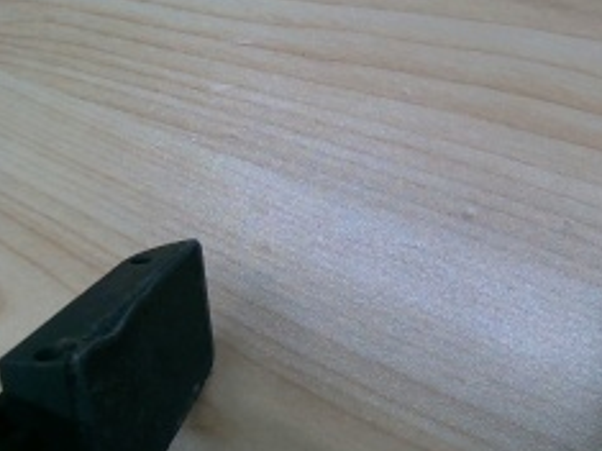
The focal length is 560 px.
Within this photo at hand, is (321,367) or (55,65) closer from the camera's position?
(321,367)

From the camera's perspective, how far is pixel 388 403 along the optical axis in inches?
3.69

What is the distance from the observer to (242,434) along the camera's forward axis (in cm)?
9.6

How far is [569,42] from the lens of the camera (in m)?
0.128

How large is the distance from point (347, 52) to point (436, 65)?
0.022 m

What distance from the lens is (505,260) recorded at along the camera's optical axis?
10.3 cm

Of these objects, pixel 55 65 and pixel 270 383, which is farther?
pixel 55 65

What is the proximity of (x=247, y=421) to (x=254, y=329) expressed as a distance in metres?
0.017

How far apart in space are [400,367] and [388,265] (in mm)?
20

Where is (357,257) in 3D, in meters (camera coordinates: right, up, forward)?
(0.011, -0.006, 0.109)

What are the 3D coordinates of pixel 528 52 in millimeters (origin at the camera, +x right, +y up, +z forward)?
(54, 42, 128)

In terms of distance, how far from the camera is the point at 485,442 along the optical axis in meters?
0.088

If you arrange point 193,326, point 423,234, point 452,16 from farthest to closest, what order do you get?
1. point 452,16
2. point 423,234
3. point 193,326

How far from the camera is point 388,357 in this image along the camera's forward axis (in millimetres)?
98

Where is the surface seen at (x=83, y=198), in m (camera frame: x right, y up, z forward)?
(-0.044, 0.005, 0.125)

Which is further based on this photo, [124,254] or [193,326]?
[124,254]

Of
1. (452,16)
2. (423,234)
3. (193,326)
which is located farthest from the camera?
(452,16)

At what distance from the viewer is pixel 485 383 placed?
0.304 ft

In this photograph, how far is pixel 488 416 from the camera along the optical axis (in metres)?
0.090

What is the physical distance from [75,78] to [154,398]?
0.094 meters

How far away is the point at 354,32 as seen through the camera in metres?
0.138
